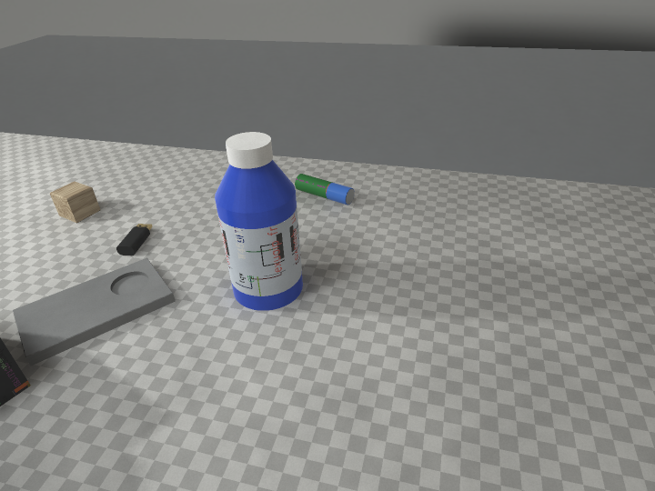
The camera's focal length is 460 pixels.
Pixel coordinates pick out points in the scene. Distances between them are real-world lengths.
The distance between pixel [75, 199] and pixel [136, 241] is 94 millimetres.
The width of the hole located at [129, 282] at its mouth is 30 millimetres.
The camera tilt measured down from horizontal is 36 deg.
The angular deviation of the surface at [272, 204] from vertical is 31 deg.
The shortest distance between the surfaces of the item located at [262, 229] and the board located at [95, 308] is 46 millimetres.
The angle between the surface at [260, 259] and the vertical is 0 deg.
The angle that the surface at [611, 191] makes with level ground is 0 deg.
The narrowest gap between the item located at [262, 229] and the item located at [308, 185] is 110 millimetres.
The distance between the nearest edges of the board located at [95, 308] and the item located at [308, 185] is 175 millimetres.
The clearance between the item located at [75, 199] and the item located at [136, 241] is 67 millimetres.
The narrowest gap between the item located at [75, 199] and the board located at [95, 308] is 116 millimetres.
